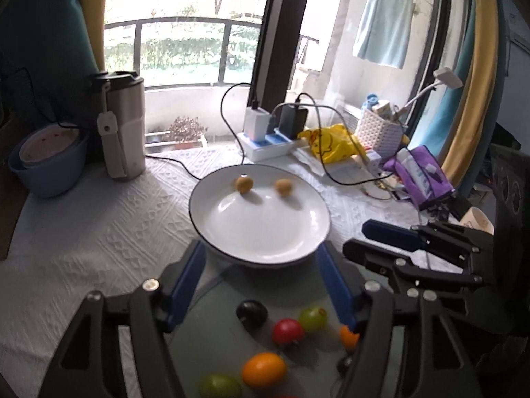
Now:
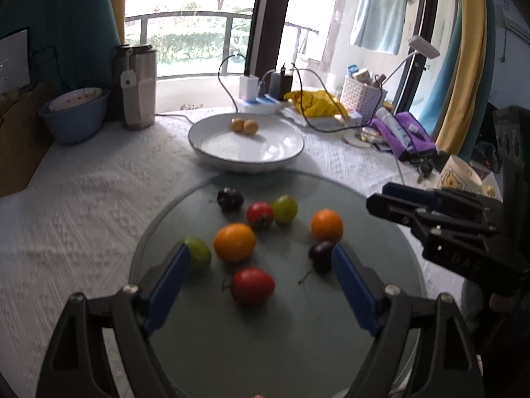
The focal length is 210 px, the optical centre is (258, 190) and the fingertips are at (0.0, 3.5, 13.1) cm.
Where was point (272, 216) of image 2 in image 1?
[302, 333]
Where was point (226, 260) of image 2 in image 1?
[256, 388]
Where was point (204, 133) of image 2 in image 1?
[208, 202]
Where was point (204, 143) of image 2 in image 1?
[210, 219]
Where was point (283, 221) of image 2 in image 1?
[311, 332]
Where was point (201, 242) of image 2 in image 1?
[229, 378]
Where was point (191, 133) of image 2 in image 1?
[192, 203]
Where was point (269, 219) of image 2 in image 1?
[298, 338]
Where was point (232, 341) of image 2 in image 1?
out of view
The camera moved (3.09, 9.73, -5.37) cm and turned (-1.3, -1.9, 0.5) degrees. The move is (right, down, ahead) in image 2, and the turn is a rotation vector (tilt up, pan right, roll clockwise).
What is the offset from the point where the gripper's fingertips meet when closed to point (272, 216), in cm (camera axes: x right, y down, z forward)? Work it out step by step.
In image 1: (302, 333)
Lens distortion: too large to triangulate
Depth by eye ≈ 20.7 cm
Right of the camera = (x - centre x) × depth / focal length = (272 - 258) × 20.7 / 210 = 1.4 cm
Down from the camera = (y - centre y) × depth / focal length = (216 - 190) × 20.7 / 210 = 2.6 cm
Offset = (right, down, depth) - fingertips = (1.4, 2.6, 20.7) - (0.0, 3.5, 13.1) = (1.4, -0.9, 7.6) cm
If I closed now, would that point be between the fingertips? no
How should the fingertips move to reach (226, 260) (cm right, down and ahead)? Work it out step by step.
In image 1: (256, 388)
Lens distortion: too large to triangulate
Depth by eye ≈ 16.7 cm
Right of the camera ≈ -2.7 cm
Down from the camera ≈ 5.7 cm
Offset = (right, down, depth) - fingertips = (-2.7, 5.7, 16.7) - (0.0, 3.5, 13.1) = (-2.7, 2.2, 3.6) cm
If I closed now, would that point be between the fingertips? no
